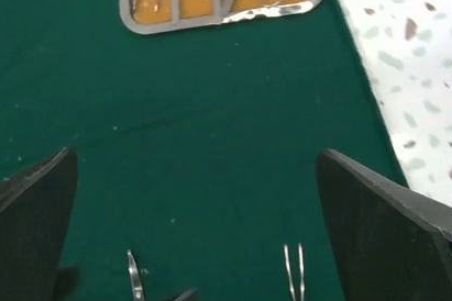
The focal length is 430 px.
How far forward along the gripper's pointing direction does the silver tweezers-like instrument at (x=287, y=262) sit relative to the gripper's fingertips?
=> 85 millimetres
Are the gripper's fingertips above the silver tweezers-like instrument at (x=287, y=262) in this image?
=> yes
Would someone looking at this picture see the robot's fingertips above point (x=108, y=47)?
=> no
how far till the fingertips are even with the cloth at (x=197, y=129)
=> 225 millimetres
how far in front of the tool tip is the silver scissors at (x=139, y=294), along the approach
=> 63 millimetres
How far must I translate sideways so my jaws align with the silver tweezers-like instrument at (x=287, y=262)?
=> 93 millimetres to the right
